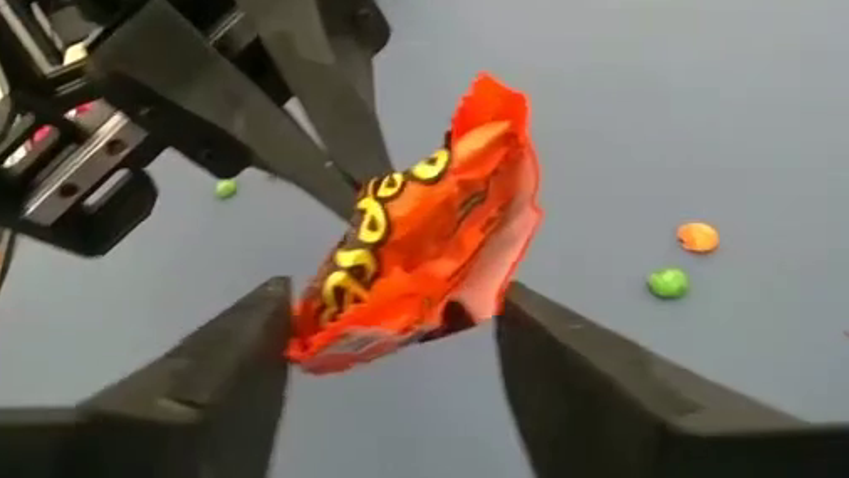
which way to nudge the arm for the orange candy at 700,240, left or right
Right
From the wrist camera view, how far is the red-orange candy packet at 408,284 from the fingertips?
1.7cm
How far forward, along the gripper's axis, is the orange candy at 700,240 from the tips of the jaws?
13.1cm
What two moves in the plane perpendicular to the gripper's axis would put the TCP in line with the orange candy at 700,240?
Right: 15.1cm and down: 4.7cm
